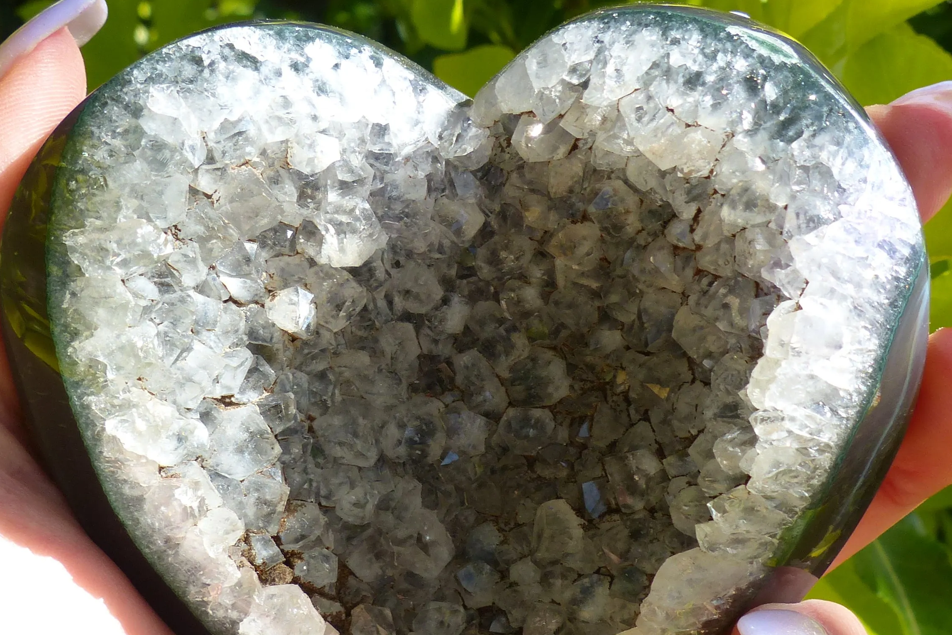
**Depth reading at pixel (331, 543)? Roughly is fine.**
262 millimeters

**How far from the crystal geode heart located at (467, 371) is pixel (280, 177)? Roughly is fine.**
39 millimeters

**Give an estimate of the distance between pixel (323, 364) and pixel (331, 543). Roughly is fine.**
26 millimeters

**What's the depth to the crystal geode heart? Roughly is fine.**
264 millimeters

**I want to know how far pixel (280, 177) is from the camera. Roughly is fine.**
253 millimeters

**the depth at pixel (36, 224)? Roughly is fine.**
244 millimeters

**I want to know how far pixel (323, 364) is from the camera. Roughly is fine.**
263 millimeters

